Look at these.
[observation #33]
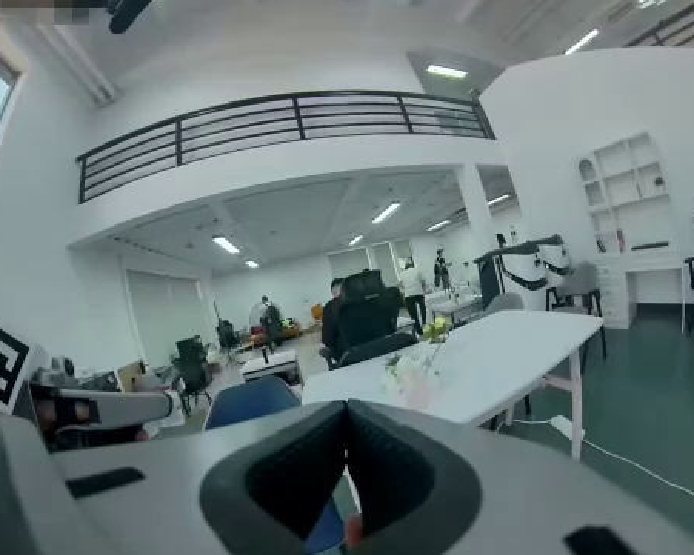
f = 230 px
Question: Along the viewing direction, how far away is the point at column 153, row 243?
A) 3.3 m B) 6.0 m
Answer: A) 3.3 m

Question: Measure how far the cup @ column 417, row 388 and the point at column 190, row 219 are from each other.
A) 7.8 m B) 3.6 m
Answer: B) 3.6 m

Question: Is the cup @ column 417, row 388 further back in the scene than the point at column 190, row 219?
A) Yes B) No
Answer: B) No

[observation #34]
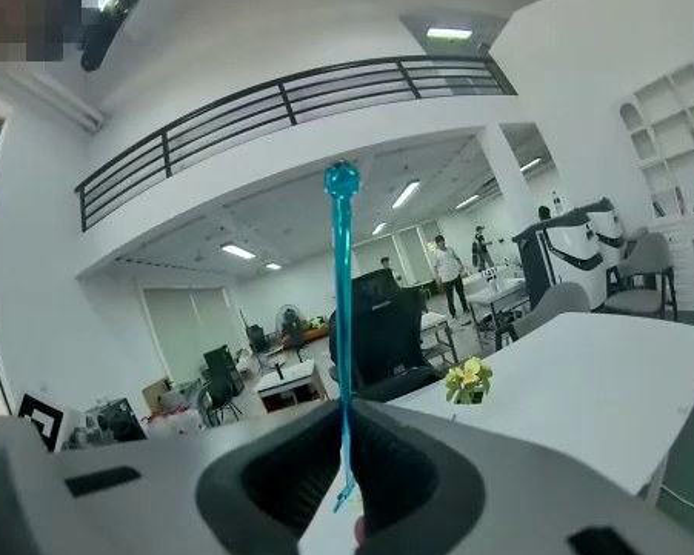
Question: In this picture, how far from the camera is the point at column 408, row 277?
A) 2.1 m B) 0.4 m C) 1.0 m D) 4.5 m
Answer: D) 4.5 m

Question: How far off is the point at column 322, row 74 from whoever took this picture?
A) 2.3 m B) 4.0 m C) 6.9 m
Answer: A) 2.3 m

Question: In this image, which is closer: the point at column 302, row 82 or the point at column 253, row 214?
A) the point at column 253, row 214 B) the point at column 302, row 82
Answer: B) the point at column 302, row 82

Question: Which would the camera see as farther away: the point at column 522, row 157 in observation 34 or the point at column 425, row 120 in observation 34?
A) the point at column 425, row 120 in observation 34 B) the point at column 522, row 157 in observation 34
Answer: B) the point at column 522, row 157 in observation 34

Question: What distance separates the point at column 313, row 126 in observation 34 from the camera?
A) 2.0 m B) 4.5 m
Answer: A) 2.0 m

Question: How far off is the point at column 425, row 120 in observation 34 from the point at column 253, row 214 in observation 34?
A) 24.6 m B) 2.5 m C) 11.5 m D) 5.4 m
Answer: B) 2.5 m

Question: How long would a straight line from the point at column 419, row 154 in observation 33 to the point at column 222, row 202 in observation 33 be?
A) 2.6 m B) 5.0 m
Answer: A) 2.6 m

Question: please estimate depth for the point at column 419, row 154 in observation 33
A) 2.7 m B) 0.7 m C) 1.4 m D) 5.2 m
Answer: A) 2.7 m

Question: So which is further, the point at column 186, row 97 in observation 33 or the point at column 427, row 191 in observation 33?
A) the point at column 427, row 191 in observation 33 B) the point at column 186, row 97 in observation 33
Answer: A) the point at column 427, row 191 in observation 33

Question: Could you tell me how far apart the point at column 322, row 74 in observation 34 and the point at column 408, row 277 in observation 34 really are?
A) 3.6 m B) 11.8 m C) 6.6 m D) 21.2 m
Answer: A) 3.6 m

